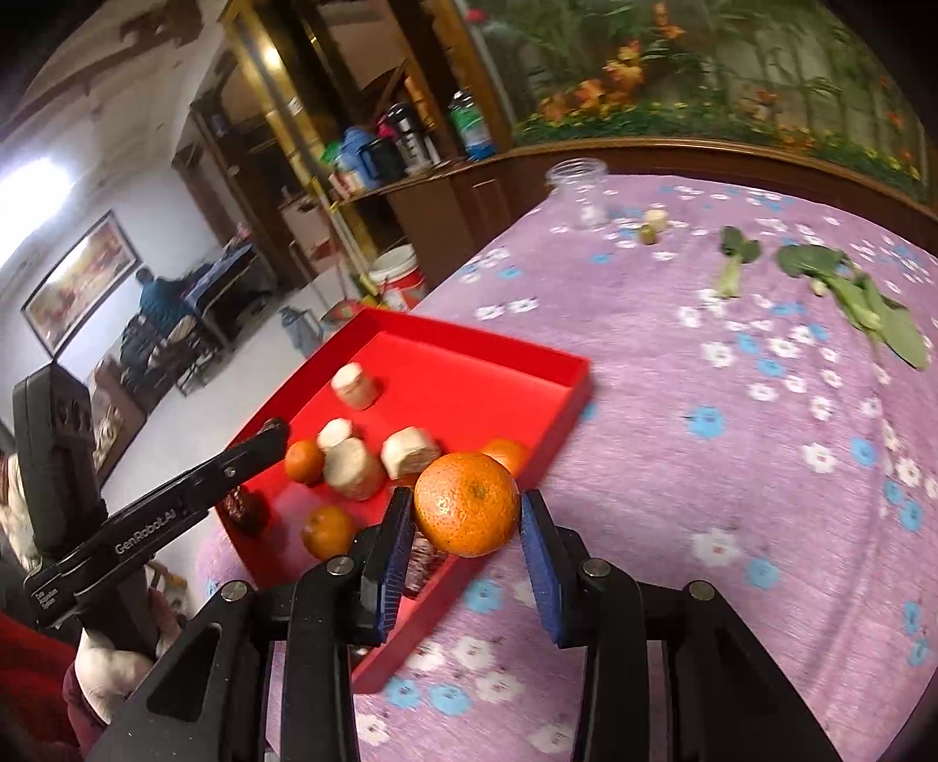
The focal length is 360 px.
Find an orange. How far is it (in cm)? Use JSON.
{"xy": [468, 504], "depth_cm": 10.7}
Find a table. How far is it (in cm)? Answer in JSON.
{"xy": [733, 446], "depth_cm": 17.0}
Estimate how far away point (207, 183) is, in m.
3.090
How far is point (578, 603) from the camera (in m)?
0.069
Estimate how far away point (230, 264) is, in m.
2.847
